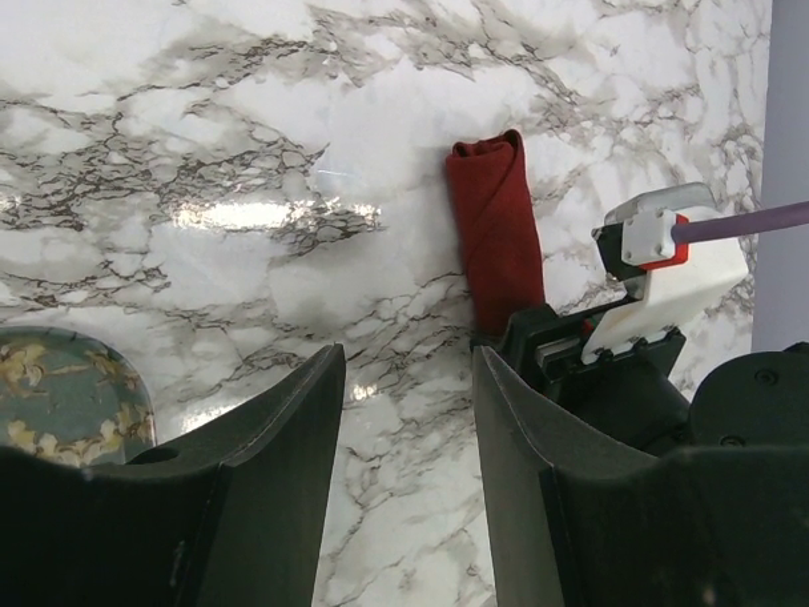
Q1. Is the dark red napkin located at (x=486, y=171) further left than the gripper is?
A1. no

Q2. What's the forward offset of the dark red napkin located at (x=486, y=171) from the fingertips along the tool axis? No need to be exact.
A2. approximately 18 centimetres

